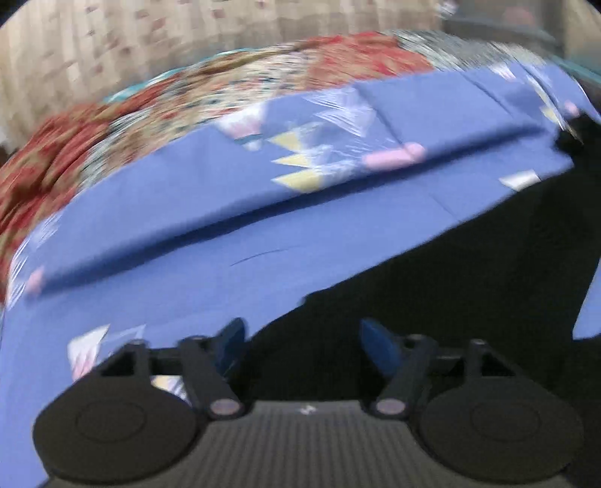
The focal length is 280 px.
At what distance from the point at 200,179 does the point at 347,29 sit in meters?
1.037

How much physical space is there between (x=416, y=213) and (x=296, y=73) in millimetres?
305

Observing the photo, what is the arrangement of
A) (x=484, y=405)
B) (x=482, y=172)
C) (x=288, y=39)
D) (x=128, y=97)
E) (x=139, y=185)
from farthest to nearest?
(x=288, y=39)
(x=128, y=97)
(x=139, y=185)
(x=482, y=172)
(x=484, y=405)

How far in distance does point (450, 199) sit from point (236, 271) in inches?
9.21

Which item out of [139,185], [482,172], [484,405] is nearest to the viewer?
[484,405]

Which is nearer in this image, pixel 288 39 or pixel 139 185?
pixel 139 185

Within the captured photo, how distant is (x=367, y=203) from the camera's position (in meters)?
0.290

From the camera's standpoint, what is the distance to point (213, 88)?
0.403 metres

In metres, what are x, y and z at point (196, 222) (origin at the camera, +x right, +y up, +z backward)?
(-0.124, 0.039, -0.296)

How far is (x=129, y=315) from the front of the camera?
24.7cm

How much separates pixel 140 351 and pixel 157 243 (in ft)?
0.843

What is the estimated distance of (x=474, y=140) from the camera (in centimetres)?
31.4

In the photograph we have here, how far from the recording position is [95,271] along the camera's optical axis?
300mm

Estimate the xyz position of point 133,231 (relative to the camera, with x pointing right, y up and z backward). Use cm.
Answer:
(-21.5, 3.2, -30.0)

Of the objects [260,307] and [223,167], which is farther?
[223,167]

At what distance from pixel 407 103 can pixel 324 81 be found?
0.126 meters

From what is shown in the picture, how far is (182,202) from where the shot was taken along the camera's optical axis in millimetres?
307

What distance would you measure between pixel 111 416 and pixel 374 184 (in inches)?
12.47

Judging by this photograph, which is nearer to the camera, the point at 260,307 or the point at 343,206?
the point at 260,307

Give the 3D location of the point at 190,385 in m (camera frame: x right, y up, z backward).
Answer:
(-0.031, -0.035, -0.066)

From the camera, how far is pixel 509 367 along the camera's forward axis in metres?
0.072

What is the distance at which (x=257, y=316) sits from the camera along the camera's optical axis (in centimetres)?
21.9

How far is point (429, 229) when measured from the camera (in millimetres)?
246
